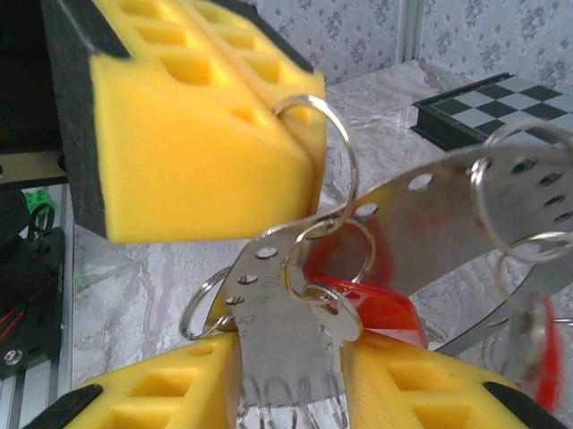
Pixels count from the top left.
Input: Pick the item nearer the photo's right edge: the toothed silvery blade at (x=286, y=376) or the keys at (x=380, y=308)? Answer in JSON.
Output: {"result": "the keys"}
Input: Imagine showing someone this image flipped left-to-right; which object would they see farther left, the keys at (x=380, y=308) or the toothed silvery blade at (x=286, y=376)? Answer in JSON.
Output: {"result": "the keys"}
